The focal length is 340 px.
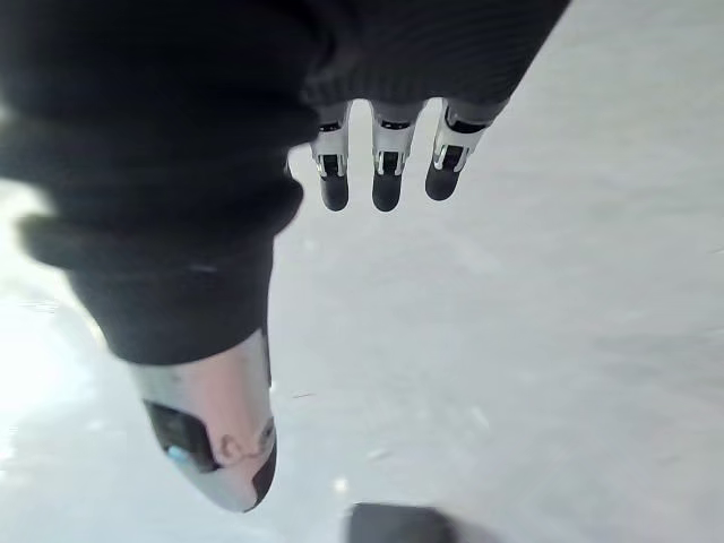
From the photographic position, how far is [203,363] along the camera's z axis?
0.063 metres

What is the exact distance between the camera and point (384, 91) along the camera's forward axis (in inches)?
2.63

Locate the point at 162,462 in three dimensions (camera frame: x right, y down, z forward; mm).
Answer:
(-148, 139, 268)

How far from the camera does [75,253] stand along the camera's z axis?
0.154 ft

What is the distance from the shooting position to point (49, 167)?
0.135ft

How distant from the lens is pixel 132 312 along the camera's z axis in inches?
2.08

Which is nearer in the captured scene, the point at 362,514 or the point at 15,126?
the point at 15,126

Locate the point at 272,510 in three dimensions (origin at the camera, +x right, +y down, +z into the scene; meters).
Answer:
(-0.053, 0.149, 0.226)

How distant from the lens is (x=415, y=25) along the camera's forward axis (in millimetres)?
55

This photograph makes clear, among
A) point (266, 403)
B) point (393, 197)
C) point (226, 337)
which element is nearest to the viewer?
point (226, 337)

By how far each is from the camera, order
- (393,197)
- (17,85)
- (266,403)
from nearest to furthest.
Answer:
(17,85) < (266,403) < (393,197)

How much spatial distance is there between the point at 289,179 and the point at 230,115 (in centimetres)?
1.6

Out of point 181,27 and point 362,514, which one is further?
point 362,514

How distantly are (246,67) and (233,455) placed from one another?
3.23 inches

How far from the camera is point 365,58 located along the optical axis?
58 mm

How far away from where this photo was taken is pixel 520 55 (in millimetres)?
66

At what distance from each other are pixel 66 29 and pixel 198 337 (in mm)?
44

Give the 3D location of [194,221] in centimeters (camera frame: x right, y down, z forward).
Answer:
(-2.2, -0.9, 4.8)

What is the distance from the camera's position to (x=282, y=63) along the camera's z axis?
47 mm

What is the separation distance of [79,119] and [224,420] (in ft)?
0.204

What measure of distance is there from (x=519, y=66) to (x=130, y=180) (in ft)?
0.240
